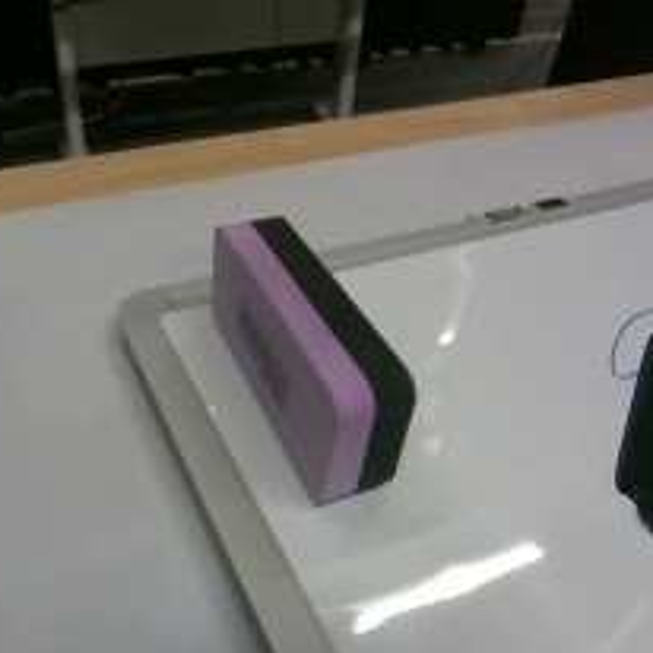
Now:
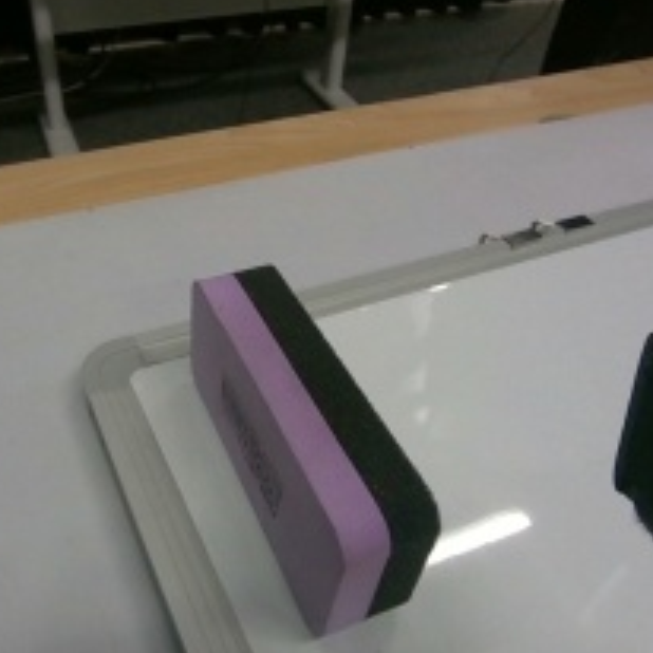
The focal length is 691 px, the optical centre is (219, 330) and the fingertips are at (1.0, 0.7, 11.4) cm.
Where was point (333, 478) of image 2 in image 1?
[330, 359]
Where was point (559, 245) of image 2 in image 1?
[537, 221]
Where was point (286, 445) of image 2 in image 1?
[292, 339]
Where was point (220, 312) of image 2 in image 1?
[238, 248]
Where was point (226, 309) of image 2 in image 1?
[243, 246]
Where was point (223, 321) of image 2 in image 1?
[241, 254]
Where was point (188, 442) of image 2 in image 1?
[209, 366]
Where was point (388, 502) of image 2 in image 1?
[375, 378]
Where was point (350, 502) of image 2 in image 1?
[344, 375]
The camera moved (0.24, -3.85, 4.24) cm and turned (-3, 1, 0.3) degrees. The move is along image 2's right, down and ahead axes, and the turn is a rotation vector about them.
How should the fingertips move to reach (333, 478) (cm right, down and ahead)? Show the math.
Match in image 1: (330, 359)
Lens distortion: small
With the camera's turn undone = (330, 359) rotated by (3, -1, -0.3) degrees = (318, 322)
Shift in y = 322 - 478 = -156 px
Pixels from centre = 322 - 330 = -8 px
Depth = (focal length * move down - pixels from centre * move ahead) / shift = (691 * (-3.85) - (-8) * 4.24) / (-156) = (-2660.35 - (-33.92)) / (-156) = -2626.43 / (-156) = 16.8 cm
Right of the camera = (x - centre x) * depth / focal length = (333 - 219) * 16.8 / 691 = 2.8 cm
Down from the camera = (y - centre y) * depth / focal length = (478 - 330) * 16.8 / 691 = 3.6 cm
Offset = (right, down, depth) - fingertips = (2.8, 3.6, 16.8) - (1.0, 0.7, 11.4) = (1.8, 2.9, 5.4) cm
Between the fingers? no
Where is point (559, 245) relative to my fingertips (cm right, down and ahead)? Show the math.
Match in image 1: (537, 221)
Lens distortion: small
With the camera's turn undone = (537, 221) rotated by (3, -1, -0.3) degrees = (525, 183)
Shift in y = 183 - 245 = -62 px
Pixels from centre = 183 - 330 = -147 px
Depth = (focal length * move down - pixels from centre * move ahead) / shift = (691 * (-3.85) - (-147) * 4.24) / (-62) = (-2660.35 - (-623.28)) / (-62) = -2037.07 / (-62) = 32.9 cm
Right of the camera = (x - centre x) * depth / focal length = (559 - 219) * 32.9 / 691 = 16.2 cm
Down from the camera = (y - centre y) * depth / focal length = (245 - 330) * 32.9 / 691 = -4.0 cm
Offset = (right, down, depth) - fingertips = (16.2, -4.0, 32.9) - (1.0, 0.7, 11.4) = (15.2, -4.7, 21.5) cm
Between the fingers? no
